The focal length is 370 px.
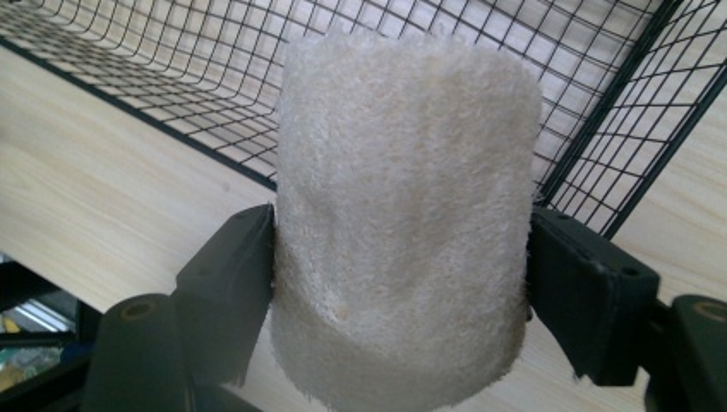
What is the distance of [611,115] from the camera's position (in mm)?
186

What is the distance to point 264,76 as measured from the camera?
22.4 cm

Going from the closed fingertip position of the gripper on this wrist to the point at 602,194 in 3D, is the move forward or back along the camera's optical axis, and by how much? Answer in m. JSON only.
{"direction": "forward", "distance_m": 0.081}

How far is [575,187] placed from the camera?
0.195 m

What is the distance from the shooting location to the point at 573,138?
19.1 centimetres

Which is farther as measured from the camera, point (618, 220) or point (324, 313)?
point (618, 220)

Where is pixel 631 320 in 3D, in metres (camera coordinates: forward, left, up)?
(0.066, -0.048, -0.020)

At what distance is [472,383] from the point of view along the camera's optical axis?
0.082 metres

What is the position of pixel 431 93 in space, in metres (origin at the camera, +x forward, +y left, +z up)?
(0.065, -0.012, 0.020)

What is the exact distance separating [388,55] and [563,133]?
0.527 ft

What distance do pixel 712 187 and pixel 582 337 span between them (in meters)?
0.171

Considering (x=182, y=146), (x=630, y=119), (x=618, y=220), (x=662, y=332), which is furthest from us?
(x=182, y=146)

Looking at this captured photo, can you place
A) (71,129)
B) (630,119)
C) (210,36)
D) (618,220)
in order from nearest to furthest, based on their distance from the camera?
1. (618,220)
2. (630,119)
3. (210,36)
4. (71,129)

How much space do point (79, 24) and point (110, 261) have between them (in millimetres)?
170

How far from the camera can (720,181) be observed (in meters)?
0.180

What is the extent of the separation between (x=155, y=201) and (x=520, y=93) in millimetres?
264

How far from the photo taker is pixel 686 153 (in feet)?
0.594

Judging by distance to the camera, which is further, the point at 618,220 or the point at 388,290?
the point at 618,220

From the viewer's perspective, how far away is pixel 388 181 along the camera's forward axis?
6.9 centimetres

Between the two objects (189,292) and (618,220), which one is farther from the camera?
(618,220)

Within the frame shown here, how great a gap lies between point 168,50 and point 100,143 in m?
0.089

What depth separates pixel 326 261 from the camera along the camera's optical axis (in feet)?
0.253

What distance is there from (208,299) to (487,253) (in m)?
0.054

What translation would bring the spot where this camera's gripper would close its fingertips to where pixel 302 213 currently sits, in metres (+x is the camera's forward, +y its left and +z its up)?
(-0.034, 0.022, 0.005)

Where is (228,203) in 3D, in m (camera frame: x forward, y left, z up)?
(0.250, 0.090, 0.001)

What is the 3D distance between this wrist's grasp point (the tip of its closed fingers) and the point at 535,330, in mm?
155

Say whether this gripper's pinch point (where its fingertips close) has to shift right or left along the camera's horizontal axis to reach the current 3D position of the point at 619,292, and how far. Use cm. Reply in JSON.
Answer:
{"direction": "right", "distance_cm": 3.6}
